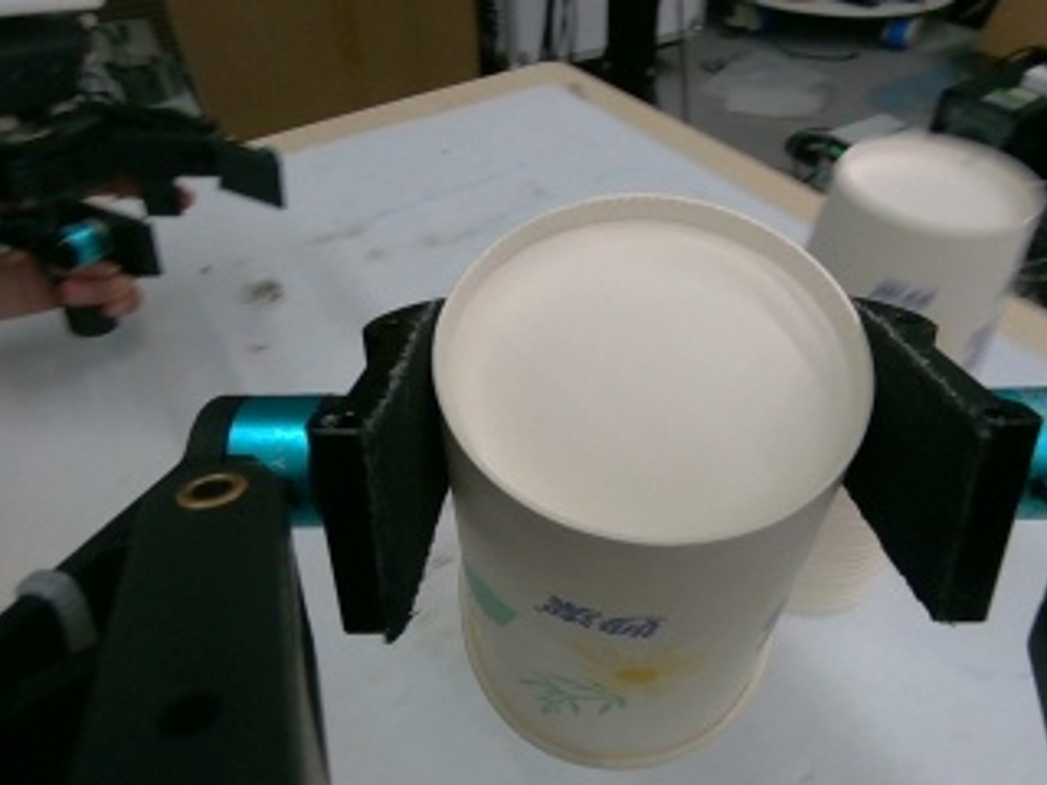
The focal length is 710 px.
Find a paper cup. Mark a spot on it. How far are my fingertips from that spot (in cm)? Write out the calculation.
Where the fingertips would meet: at (640, 433), depth ≈ 11.2 cm
Paper cup: at (649, 361), depth ≈ 9.3 cm
Forward = object depth - fingertip depth = 9.3 - 11.2 = -1.9 cm
Right of the fingertips ≈ 0.0 cm
Down from the fingertips ≈ -1.1 cm
Straight-line distance = √(forward² + right² + down²) = √((-1.9)² + 0.0² + (-1.1)²) = 2.2 cm
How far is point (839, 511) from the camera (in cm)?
24.6
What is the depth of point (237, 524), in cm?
6.5
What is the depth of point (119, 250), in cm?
27.6
